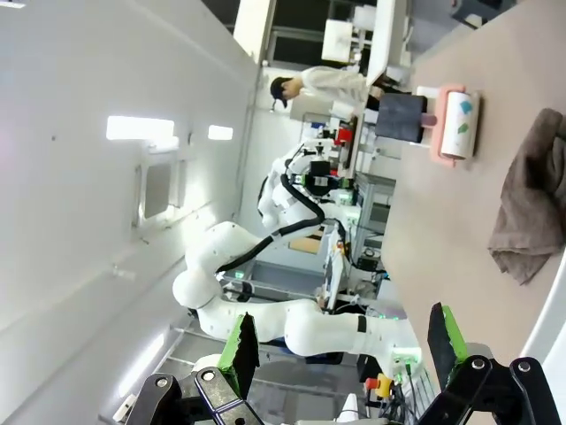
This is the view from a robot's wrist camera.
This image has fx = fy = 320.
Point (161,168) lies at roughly 3.09 m from the camera.
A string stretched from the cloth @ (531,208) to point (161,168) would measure 3.23 m.
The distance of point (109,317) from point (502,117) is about 2.94 m.
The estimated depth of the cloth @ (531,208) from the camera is 0.25 m.
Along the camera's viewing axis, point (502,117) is 0.35 m out.
